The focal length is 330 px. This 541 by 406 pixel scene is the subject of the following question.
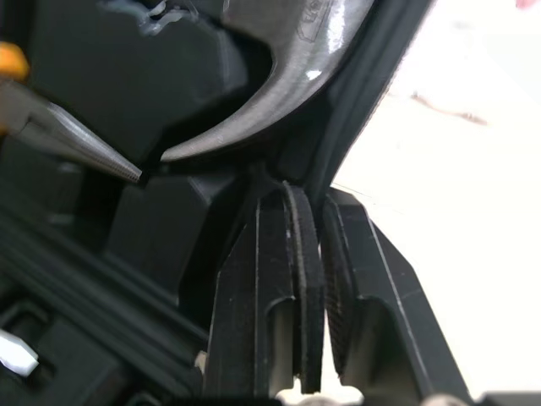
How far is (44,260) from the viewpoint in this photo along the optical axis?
115 mm

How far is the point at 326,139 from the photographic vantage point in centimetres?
8.5

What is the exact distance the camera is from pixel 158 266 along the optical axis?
0.361 feet

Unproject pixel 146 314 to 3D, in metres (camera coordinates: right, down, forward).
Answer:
(-0.040, 0.036, 0.108)

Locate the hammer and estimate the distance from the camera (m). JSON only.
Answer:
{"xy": [270, 93], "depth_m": 0.085}

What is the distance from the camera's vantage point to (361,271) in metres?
0.062

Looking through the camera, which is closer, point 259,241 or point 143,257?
point 259,241

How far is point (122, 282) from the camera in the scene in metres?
0.111

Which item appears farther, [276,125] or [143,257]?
[143,257]

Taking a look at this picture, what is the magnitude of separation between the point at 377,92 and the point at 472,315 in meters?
0.177

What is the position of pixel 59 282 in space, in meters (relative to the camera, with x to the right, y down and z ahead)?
(-0.070, 0.027, 0.112)

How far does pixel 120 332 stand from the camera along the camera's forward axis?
0.107 metres

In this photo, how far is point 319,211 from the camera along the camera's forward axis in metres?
0.083

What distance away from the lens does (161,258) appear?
0.363ft

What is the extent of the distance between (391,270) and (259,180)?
5.1 centimetres

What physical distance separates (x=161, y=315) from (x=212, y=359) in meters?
0.061

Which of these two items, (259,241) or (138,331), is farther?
(138,331)
